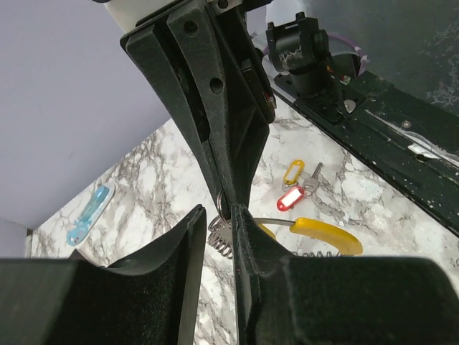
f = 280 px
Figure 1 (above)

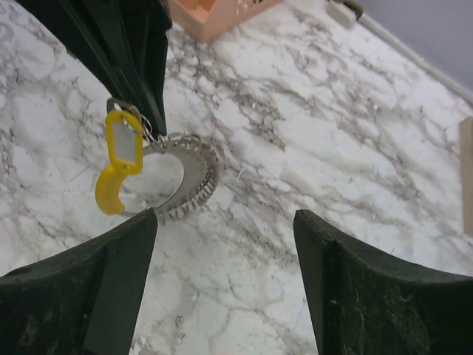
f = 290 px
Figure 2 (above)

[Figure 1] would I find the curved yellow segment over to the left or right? right
